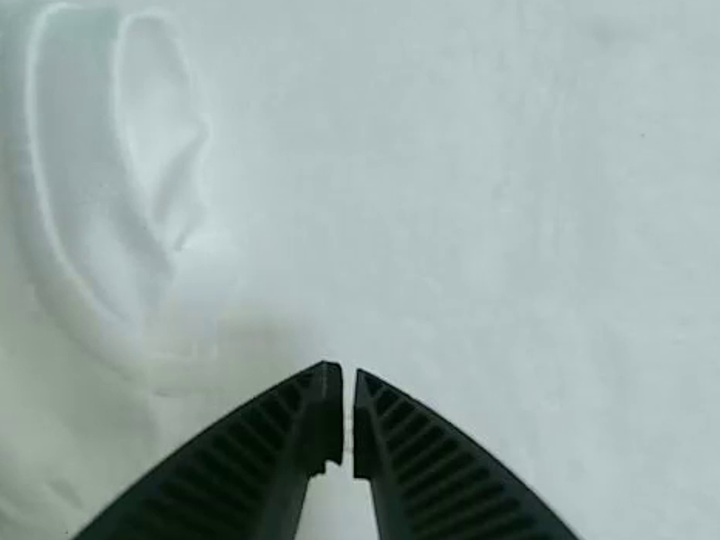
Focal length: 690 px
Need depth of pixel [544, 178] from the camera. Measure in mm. around 152mm
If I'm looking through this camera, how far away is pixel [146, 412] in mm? around 147mm
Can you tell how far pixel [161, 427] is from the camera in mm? around 147mm
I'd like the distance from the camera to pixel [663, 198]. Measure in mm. around 152mm
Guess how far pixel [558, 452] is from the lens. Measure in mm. around 146mm
